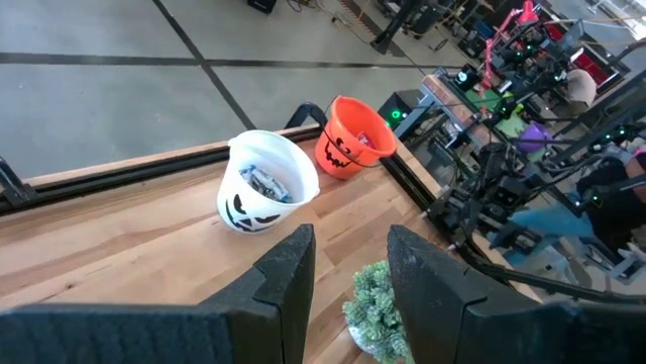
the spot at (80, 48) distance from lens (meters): 1.73
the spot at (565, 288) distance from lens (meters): 0.75
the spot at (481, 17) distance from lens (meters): 5.17
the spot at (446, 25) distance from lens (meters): 5.49
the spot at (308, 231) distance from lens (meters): 0.10
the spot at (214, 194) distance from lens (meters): 0.56
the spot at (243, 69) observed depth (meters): 2.45
